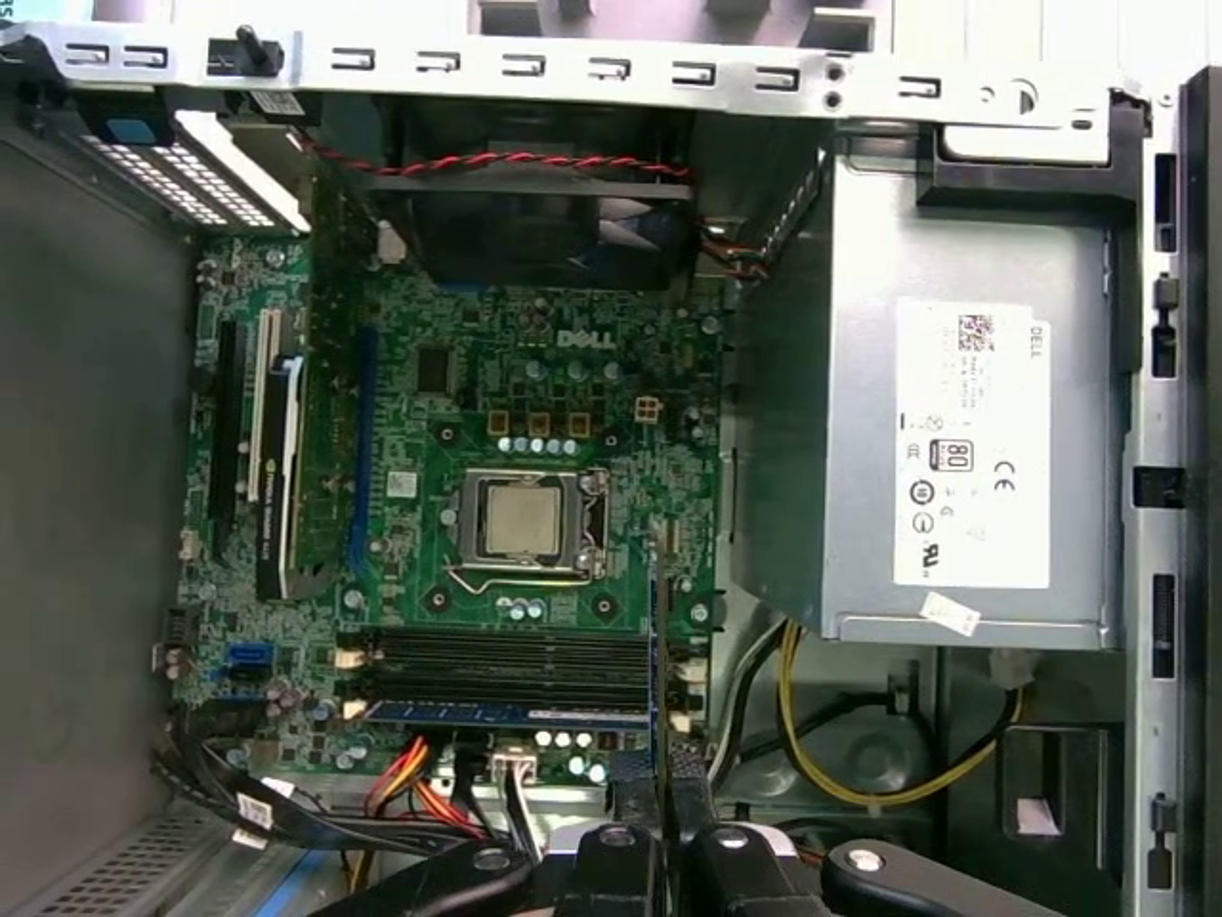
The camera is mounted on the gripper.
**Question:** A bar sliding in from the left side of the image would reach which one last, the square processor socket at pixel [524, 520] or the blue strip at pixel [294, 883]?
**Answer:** the square processor socket

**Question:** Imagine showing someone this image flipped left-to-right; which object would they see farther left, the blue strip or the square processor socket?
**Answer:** the square processor socket

